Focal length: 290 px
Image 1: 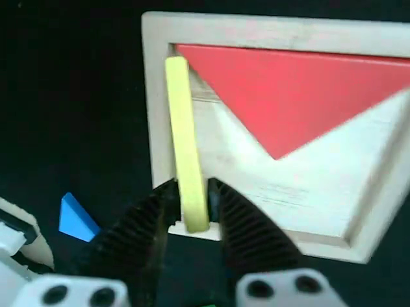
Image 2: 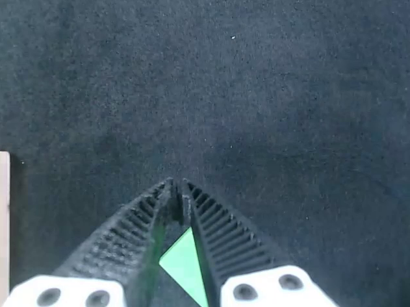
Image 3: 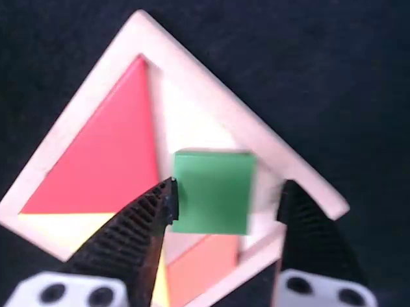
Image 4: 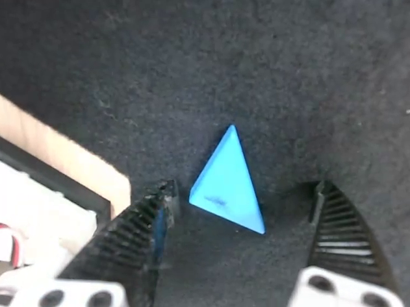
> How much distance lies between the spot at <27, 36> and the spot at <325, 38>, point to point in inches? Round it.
4
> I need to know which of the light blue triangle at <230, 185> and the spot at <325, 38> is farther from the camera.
light blue triangle at <230, 185>
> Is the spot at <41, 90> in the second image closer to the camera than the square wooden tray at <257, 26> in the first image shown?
No
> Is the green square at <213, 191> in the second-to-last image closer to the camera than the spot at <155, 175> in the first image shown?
Yes
